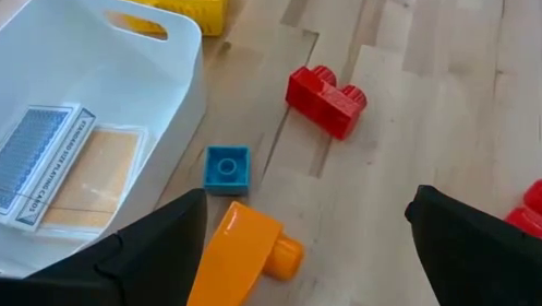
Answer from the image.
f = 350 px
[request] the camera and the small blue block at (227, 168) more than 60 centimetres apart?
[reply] No.
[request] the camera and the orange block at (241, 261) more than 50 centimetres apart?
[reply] No.
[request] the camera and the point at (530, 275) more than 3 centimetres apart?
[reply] Yes.
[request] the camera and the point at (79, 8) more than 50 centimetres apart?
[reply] No.
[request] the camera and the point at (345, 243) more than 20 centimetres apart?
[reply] Yes.
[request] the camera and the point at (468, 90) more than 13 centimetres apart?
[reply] Yes.
